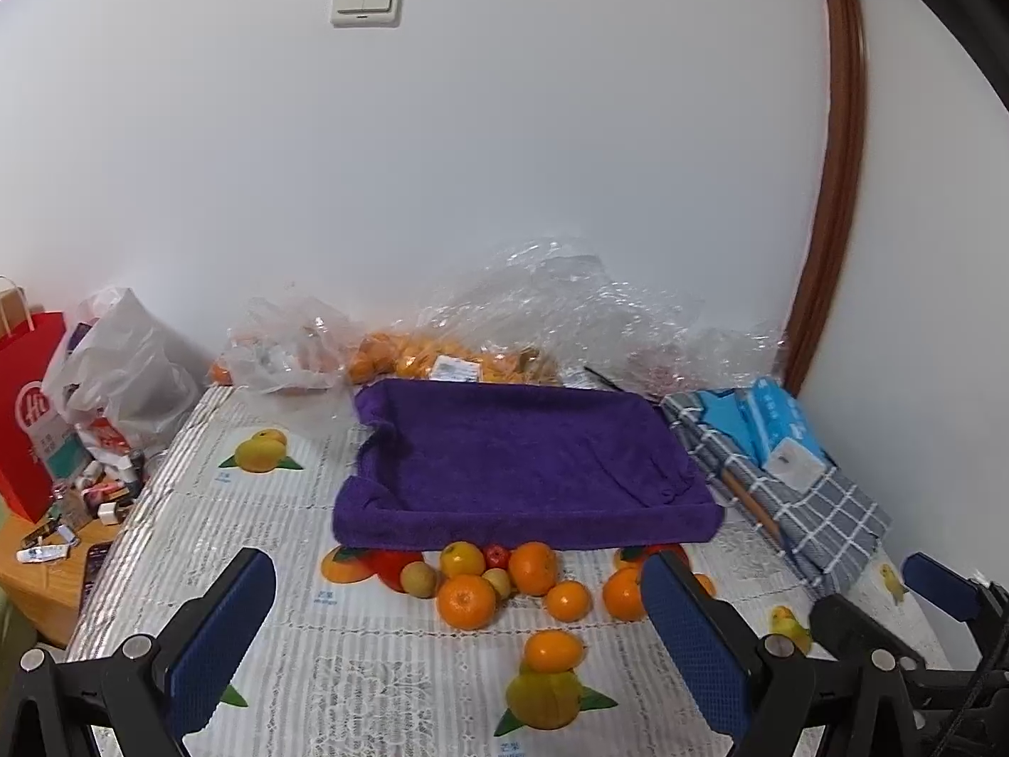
Q: Mirror the photo across its vertical centre line. From the green-yellow fruit at (258, 455), which way is the large orange at (467, 600) now, right or left?
A: left
Q: Suppose the green-yellow fruit at (258, 455) and the large orange at (467, 600) trade spots. Would the green-yellow fruit at (258, 455) then be the one farther right in the image?
A: yes
